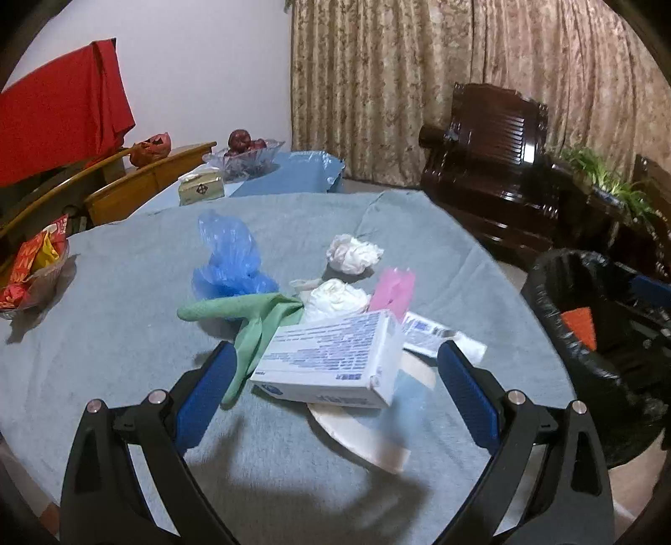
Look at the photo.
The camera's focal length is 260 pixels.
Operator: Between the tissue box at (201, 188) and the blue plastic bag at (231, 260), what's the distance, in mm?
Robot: 428 millimetres
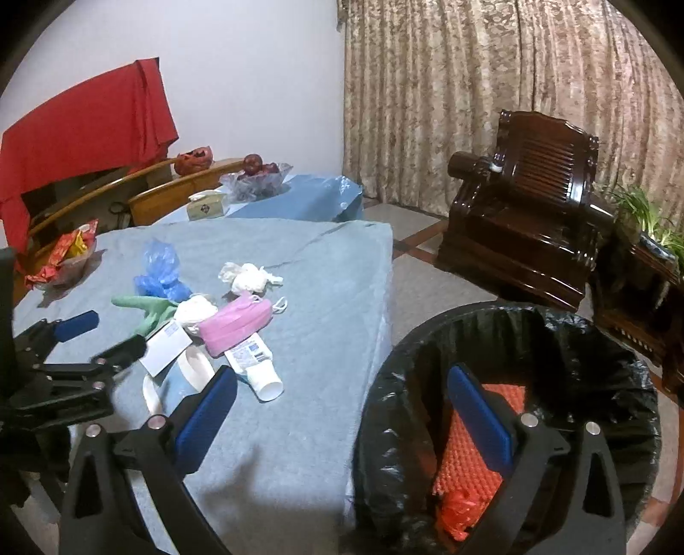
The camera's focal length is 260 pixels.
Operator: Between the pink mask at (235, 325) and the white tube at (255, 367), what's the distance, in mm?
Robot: 63 millimetres
